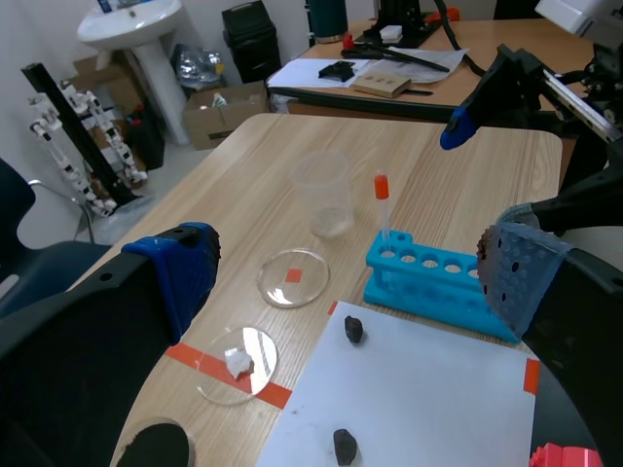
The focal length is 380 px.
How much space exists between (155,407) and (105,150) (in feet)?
6.32

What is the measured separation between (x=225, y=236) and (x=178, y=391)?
0.23 m

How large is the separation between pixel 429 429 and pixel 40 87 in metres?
1.93

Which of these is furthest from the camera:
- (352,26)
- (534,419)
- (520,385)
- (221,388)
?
(352,26)

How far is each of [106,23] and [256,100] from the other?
87.0 cm

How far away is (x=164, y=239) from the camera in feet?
0.32

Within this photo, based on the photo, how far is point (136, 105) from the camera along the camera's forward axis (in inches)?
86.76

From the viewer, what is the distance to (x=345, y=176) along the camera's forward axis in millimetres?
468

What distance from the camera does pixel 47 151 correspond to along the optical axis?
69.78 inches

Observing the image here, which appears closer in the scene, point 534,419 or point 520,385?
point 534,419

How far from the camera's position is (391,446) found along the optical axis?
33.0cm

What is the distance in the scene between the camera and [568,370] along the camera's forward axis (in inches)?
3.41

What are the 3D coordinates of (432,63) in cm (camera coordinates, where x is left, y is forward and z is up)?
(-25.2, 81.5, 37.9)

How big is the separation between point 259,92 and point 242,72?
0.23 metres

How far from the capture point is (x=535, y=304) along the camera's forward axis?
0.306ft

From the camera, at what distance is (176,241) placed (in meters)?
0.10

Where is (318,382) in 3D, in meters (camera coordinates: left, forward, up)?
(-0.004, 0.383, -0.143)

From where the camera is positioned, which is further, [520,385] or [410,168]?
[410,168]

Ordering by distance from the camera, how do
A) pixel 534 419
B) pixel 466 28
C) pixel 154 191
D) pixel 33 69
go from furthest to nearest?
pixel 154 191 → pixel 33 69 → pixel 466 28 → pixel 534 419

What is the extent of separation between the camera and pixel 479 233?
18.96 inches

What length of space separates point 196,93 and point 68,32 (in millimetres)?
725

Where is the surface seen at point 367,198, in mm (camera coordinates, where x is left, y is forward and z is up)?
(-78, 570, 62)

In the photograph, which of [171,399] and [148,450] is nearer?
[148,450]
